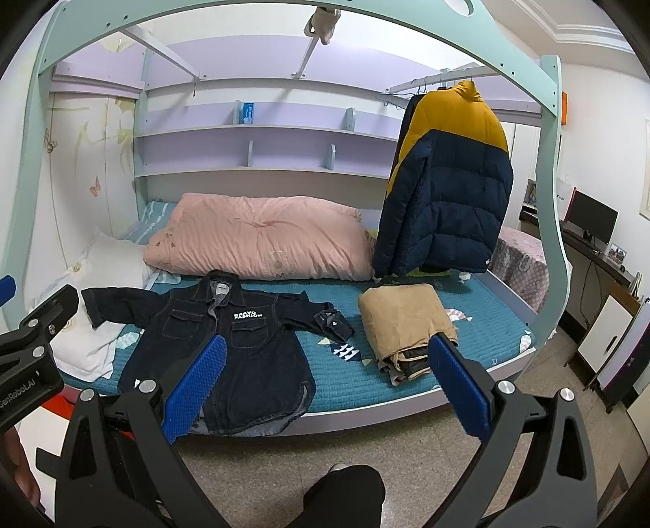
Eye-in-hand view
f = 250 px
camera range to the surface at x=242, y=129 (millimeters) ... 1167
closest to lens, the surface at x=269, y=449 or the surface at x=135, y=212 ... surface at x=269, y=449
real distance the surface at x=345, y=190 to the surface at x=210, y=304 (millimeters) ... 1004
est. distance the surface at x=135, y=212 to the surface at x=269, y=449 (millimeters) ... 1448
